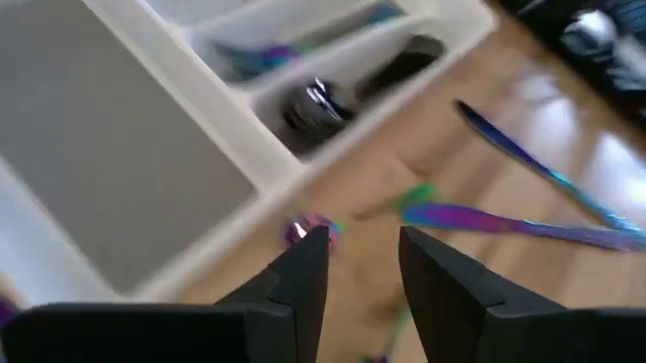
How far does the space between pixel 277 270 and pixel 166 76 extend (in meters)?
0.20

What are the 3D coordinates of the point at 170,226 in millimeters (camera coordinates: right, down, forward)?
(-89, 24, 185)

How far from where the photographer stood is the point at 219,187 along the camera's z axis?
204mm

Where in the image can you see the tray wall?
(273, 187)

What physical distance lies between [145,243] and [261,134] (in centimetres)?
8.7

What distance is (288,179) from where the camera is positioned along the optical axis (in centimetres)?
18.6

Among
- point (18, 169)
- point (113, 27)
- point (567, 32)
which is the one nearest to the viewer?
point (18, 169)

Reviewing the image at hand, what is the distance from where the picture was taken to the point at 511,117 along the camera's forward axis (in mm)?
330

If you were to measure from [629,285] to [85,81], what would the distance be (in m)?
0.45

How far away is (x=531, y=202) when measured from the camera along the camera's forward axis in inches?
11.38

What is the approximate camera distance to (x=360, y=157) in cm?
24.9

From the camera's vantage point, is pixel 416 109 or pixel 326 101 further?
pixel 416 109

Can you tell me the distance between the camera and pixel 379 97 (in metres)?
0.28

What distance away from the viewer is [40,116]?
0.607 feet

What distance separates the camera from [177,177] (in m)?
0.20

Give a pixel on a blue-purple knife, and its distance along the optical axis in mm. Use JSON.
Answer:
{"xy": [526, 224], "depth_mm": 276}

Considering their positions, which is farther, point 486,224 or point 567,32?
point 567,32

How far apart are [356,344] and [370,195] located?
0.10 meters

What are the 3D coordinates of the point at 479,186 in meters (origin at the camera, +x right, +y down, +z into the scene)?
(0.131, 0.001, 0.276)
